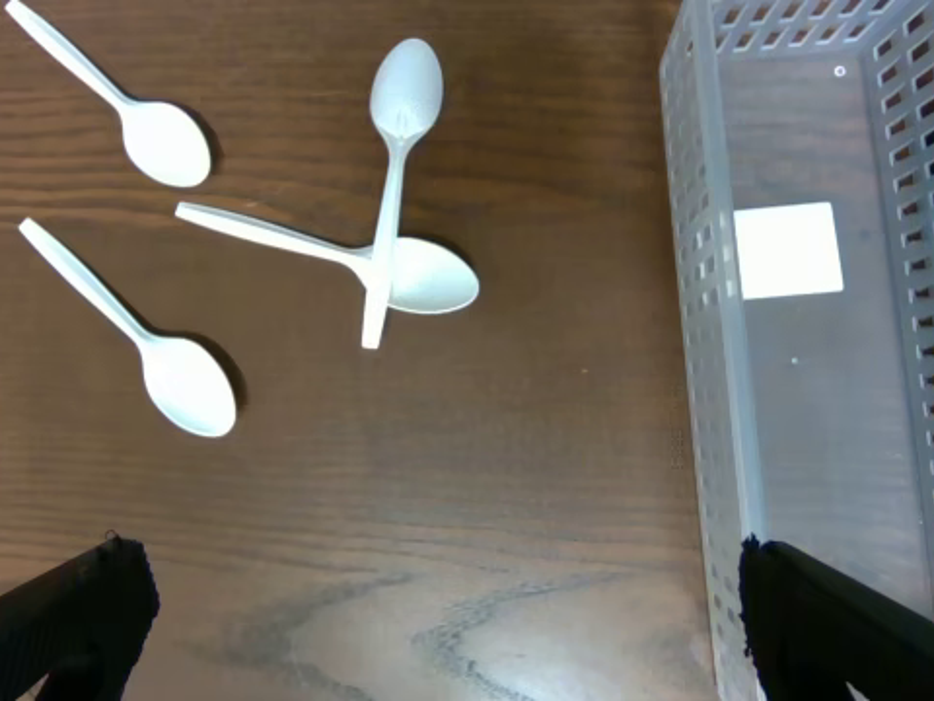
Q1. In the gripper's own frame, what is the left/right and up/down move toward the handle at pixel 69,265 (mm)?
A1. The alignment correction needed for the handle at pixel 69,265 in the tool frame is 198 mm left and 35 mm down.

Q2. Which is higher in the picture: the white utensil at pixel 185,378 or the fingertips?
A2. The white utensil at pixel 185,378 is higher in the picture.

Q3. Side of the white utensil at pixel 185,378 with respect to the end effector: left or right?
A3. Left.

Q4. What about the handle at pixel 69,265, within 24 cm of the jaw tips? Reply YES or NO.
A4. NO

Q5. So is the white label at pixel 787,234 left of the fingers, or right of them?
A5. It's right for the white label at pixel 787,234.

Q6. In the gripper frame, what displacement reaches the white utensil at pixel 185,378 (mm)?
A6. Move the gripper 128 mm left, 81 mm down and 210 mm forward.

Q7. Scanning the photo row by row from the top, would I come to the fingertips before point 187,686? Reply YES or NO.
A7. YES.

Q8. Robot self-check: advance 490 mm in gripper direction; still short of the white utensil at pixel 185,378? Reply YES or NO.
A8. NO

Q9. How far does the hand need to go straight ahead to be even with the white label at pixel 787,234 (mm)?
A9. Roughly 236 mm ahead of the tips.

